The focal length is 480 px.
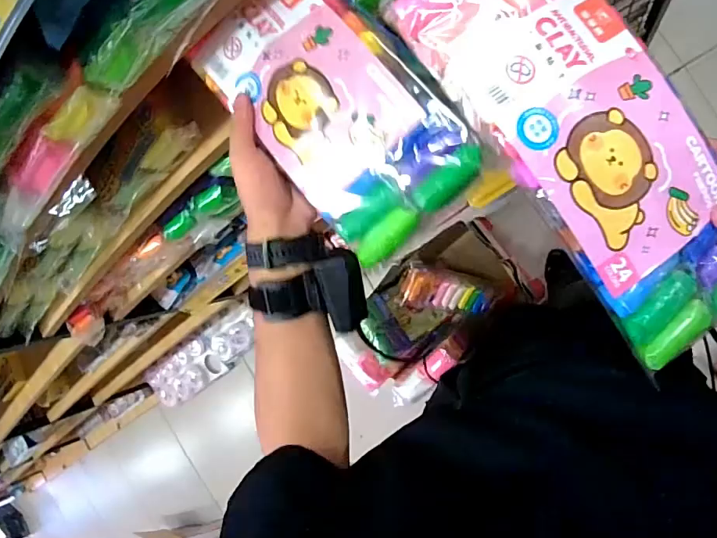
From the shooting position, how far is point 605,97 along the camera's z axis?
259 millimetres

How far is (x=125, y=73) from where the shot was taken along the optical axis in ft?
1.023

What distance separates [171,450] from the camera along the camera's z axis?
7.489 feet

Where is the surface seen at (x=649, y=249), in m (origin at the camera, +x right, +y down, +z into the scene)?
(0.185, -0.013, 0.269)

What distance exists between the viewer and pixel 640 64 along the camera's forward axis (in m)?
0.252

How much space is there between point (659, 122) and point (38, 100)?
43.9cm

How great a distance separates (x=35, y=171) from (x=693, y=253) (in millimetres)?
525

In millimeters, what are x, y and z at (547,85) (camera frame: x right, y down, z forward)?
(114, -113, 264)

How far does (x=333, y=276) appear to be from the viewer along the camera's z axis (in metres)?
0.389

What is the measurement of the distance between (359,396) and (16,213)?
703mm

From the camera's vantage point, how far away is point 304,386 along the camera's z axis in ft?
1.320

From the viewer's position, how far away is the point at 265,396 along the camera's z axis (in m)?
0.407

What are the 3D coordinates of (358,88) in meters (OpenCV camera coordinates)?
(-0.002, -0.134, 0.341)

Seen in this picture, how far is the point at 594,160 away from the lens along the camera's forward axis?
0.267 meters

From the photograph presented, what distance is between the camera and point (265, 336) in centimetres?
40.7
